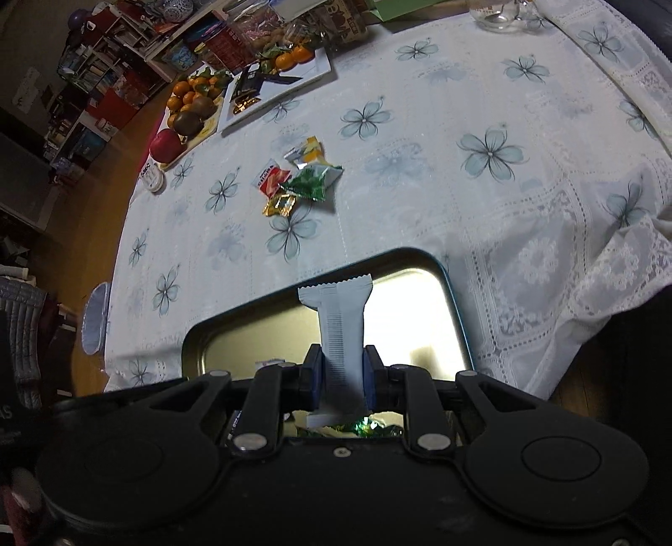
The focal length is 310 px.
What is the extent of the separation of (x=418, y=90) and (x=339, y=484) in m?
0.45

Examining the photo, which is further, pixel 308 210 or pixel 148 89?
pixel 148 89

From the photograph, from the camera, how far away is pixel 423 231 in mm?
300

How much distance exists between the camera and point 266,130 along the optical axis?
47.5cm

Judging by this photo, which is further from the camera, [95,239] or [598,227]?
[95,239]

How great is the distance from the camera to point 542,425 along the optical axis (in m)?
0.06

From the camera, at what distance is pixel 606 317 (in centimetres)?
19.4

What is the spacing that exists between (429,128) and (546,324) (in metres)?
0.26

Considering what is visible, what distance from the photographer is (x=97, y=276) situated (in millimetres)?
1307

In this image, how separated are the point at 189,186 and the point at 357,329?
1.704 feet

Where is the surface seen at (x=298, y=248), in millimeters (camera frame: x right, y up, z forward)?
(-53, 32, 357)

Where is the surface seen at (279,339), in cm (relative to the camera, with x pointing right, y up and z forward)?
(-6.7, -6.6, 31.9)

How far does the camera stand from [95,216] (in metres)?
1.65

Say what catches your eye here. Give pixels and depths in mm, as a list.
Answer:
- fruit tray [190,109]: 583 mm
- white snack packet [342,323]: 138 mm

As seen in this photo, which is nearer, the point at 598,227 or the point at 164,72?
the point at 598,227

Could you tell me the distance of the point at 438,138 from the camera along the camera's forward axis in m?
0.33

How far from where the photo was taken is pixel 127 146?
6.047 ft

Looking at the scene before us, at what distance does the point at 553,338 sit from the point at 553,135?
222 millimetres
